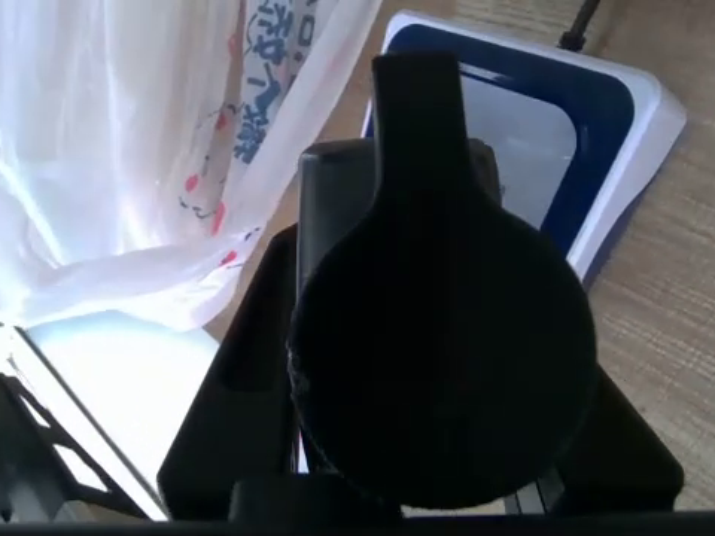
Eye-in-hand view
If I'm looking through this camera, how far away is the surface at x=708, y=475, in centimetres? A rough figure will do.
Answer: 18cm.
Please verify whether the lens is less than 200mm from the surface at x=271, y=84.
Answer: Nope.
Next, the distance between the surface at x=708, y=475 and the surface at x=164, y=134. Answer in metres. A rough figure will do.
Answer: 0.34m.
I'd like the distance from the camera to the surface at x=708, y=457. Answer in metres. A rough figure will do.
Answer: 0.18m.
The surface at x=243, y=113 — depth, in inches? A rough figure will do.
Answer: 12in.
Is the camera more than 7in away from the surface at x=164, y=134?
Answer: Yep.
